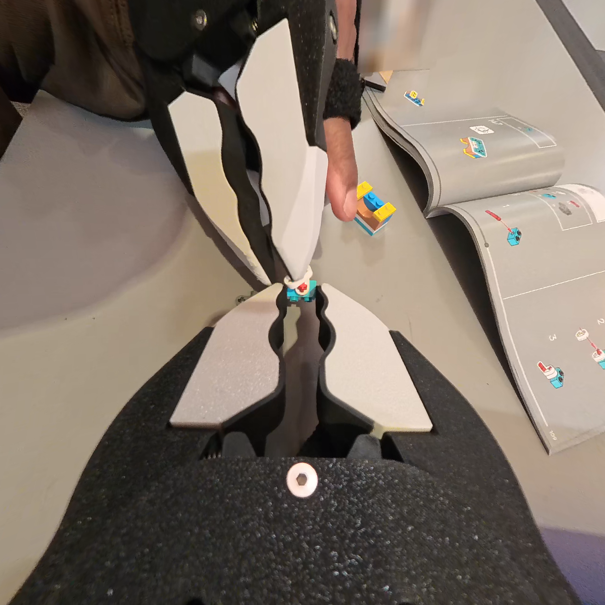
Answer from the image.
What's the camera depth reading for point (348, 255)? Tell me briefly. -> The depth of point (348, 255) is 18.8 cm.
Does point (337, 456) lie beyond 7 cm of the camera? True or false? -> true
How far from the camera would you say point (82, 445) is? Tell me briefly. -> The scene depth at point (82, 445) is 13.0 cm.
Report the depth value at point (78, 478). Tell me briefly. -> By my estimate, point (78, 478) is 12.5 cm from the camera.
